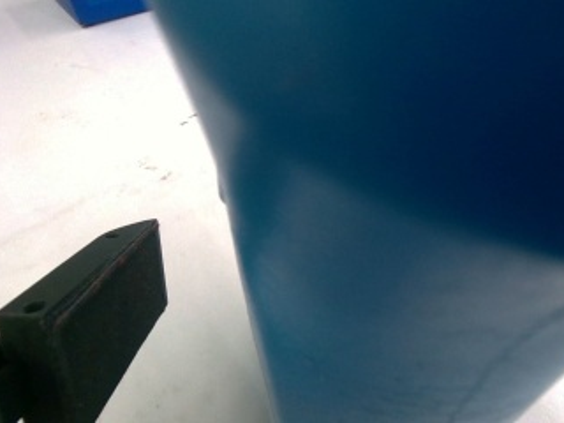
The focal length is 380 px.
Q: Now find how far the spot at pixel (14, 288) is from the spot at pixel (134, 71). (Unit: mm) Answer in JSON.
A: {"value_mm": 192}
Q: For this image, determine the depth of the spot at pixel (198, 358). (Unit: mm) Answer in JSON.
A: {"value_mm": 162}
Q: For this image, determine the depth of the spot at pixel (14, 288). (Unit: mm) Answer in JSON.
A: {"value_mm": 187}
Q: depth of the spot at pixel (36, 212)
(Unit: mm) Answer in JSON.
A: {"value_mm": 217}
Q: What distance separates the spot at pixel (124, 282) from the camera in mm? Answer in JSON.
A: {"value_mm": 78}
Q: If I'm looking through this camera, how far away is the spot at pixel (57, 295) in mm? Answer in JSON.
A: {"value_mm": 65}
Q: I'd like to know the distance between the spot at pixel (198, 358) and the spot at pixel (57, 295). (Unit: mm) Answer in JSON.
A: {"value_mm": 108}
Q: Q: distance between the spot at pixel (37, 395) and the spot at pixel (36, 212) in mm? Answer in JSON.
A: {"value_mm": 182}
